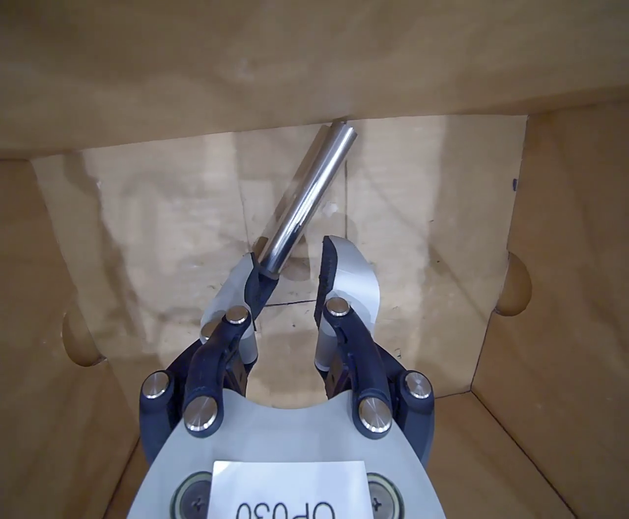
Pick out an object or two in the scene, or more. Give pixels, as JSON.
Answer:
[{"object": "box wall", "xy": [564, 245]}, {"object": "shiny metal rod", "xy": [307, 192]}]

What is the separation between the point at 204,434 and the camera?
0.172ft
